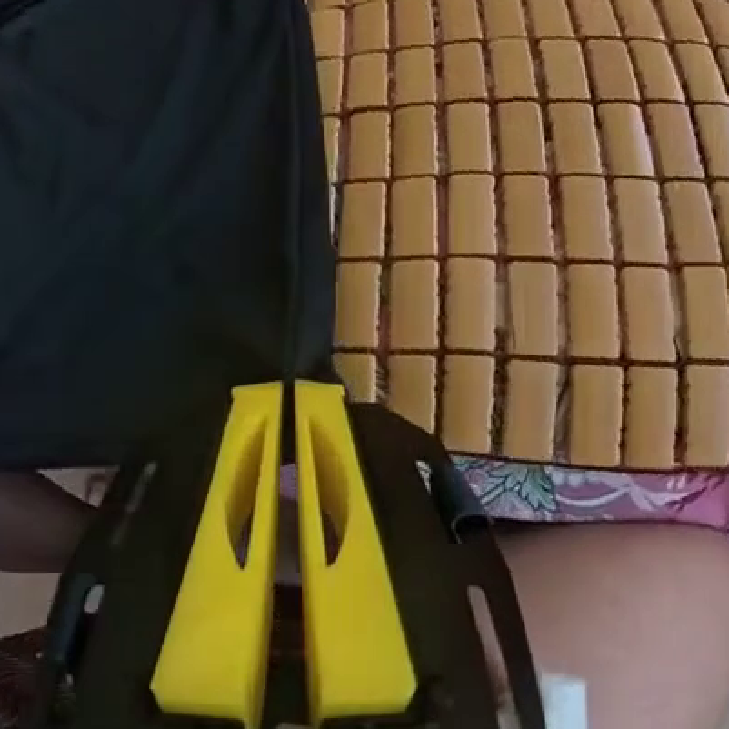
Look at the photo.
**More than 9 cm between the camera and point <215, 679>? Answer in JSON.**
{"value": false}

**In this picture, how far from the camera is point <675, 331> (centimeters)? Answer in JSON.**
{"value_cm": 19.0}

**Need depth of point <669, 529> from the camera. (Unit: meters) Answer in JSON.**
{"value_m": 0.199}

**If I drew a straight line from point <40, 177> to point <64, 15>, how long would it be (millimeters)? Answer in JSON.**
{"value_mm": 182}

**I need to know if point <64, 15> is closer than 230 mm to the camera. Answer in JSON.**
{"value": false}

